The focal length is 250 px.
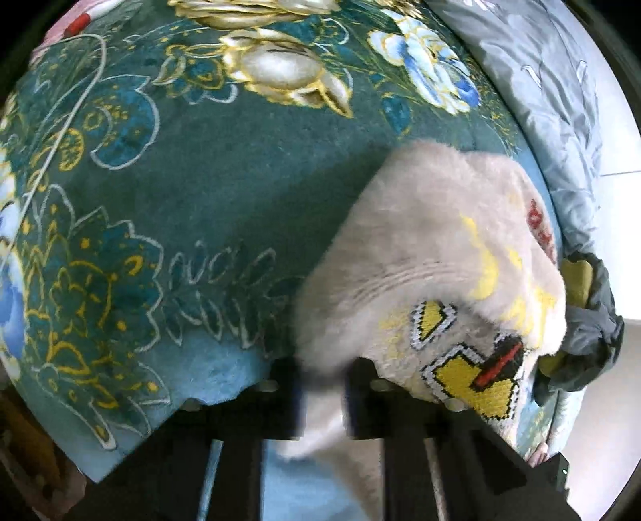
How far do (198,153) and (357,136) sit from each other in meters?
0.12

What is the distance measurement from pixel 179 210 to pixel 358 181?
0.12m

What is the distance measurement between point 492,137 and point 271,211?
0.32 m

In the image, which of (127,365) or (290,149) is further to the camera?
(290,149)

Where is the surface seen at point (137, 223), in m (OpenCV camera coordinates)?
(-0.107, -0.028, 0.113)

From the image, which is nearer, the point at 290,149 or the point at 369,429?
the point at 369,429

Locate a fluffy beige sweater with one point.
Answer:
[433, 249]

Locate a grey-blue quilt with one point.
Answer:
(552, 92)

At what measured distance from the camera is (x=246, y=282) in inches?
5.44

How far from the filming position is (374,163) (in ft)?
0.56

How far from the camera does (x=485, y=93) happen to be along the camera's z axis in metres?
0.24

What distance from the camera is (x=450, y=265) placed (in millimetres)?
113

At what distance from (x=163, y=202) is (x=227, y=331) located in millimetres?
86

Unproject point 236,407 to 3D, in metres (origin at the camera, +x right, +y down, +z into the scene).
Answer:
(-0.028, 0.045, 0.070)

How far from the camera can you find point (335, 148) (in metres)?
0.16

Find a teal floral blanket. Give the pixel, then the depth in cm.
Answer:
(208,192), 13.2 cm

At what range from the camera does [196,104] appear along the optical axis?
12.3 cm

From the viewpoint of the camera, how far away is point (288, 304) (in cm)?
14.6

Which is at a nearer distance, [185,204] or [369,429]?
[369,429]

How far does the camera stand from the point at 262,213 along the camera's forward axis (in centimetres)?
14.3
